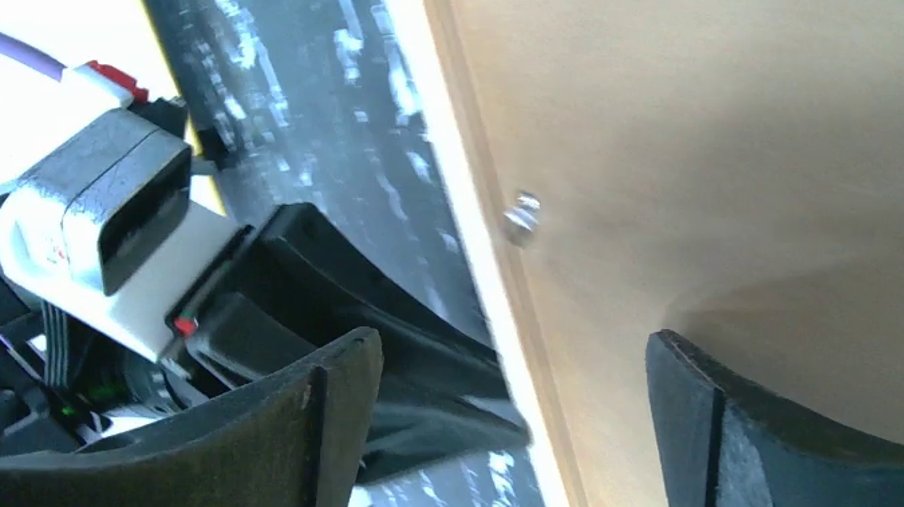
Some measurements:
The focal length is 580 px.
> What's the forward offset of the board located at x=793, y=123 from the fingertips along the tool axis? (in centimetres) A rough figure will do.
Around 1 centimetre.
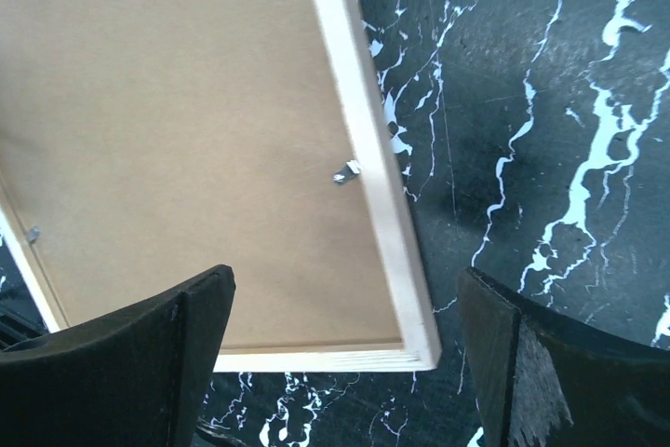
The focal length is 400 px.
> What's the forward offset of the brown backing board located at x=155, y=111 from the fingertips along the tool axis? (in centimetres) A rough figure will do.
Around 14 centimetres.
